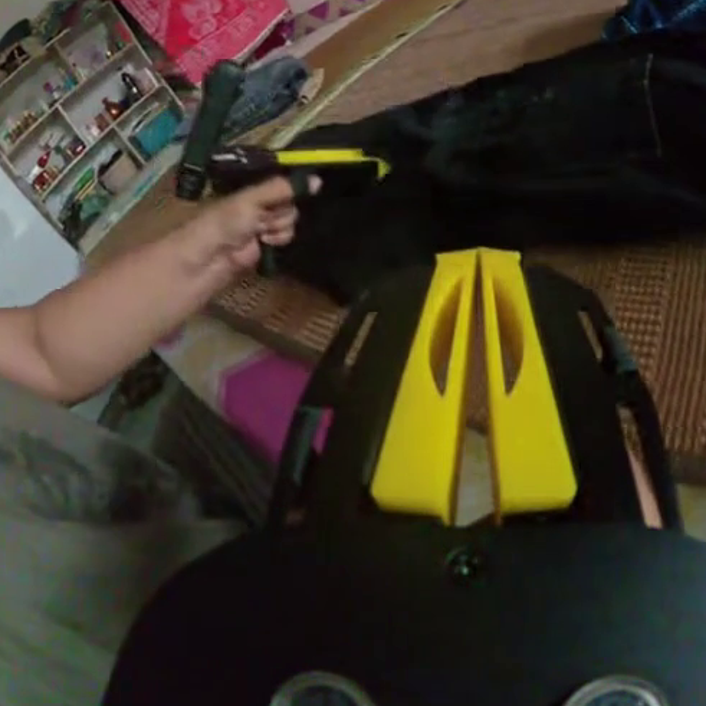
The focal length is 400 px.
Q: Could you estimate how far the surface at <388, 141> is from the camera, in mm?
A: About 543 mm.
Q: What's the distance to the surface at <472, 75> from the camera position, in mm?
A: It's 607 mm away.
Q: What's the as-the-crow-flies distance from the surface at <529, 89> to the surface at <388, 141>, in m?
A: Looks like 0.220 m.
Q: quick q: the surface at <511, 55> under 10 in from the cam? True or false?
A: false
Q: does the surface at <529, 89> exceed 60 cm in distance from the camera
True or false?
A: false
